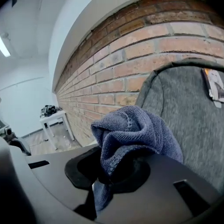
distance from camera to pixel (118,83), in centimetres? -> approx. 26.4 cm
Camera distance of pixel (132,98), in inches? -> approx. 9.6 in
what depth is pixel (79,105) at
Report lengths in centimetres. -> approx. 59.9 cm
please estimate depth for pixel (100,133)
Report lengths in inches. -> approx. 3.5 in
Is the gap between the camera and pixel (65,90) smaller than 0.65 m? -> no
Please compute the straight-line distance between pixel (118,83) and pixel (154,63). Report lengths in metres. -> approx. 0.149 m
